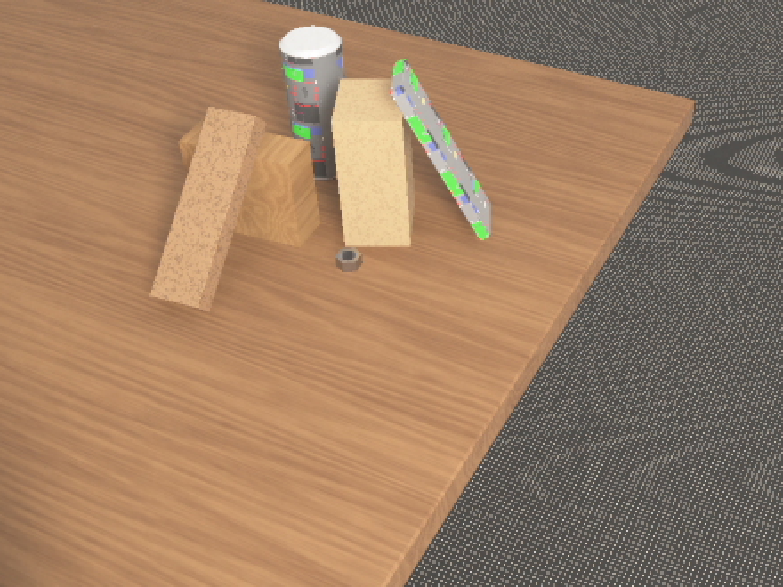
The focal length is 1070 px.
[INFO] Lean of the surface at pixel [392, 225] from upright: 0 degrees
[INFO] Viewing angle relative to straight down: 49 degrees
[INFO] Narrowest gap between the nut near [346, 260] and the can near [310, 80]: 11 centimeters
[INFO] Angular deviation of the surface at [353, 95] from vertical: 90 degrees
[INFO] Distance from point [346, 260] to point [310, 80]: 16 centimeters
